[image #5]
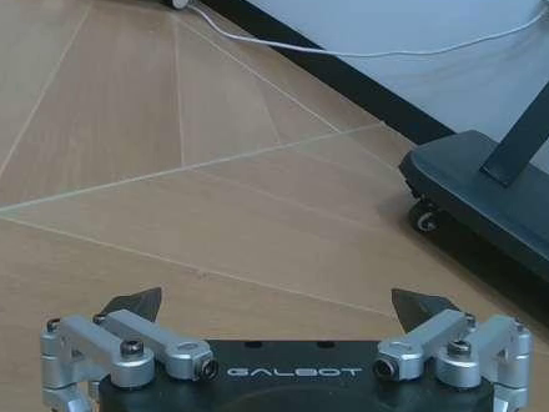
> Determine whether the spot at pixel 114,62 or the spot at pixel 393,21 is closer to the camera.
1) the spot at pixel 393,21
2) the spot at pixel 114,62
2) the spot at pixel 114,62
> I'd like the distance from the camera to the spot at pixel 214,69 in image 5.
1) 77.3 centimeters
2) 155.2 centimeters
1) 77.3 centimeters
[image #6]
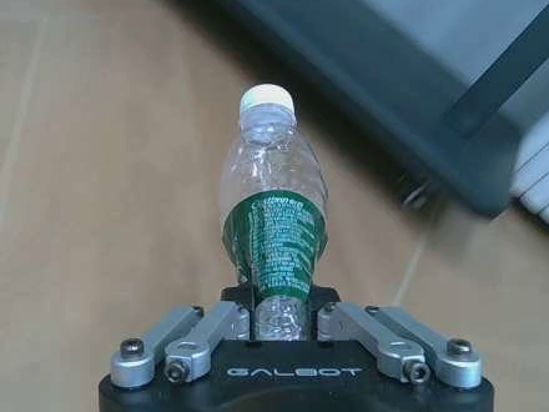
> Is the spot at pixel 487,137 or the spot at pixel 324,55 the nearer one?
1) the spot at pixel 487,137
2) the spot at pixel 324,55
2) the spot at pixel 324,55
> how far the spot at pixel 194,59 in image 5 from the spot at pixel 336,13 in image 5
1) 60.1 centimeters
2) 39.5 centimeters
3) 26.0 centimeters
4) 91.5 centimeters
2) 39.5 centimeters
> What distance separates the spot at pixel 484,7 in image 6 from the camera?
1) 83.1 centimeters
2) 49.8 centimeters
1) 83.1 centimeters
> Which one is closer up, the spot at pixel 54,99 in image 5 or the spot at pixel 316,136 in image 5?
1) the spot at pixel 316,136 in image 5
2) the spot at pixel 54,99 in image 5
2) the spot at pixel 54,99 in image 5
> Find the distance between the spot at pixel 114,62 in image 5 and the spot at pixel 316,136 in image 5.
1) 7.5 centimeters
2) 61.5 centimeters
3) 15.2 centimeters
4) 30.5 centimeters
4) 30.5 centimeters
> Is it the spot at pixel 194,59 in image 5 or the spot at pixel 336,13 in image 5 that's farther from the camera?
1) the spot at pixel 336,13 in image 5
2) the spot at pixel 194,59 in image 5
1) the spot at pixel 336,13 in image 5
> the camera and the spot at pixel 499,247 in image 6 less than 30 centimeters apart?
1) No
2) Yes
1) No
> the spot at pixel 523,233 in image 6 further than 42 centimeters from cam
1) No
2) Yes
2) Yes
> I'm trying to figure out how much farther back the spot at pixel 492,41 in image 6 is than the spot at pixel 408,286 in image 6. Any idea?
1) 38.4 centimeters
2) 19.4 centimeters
1) 38.4 centimeters
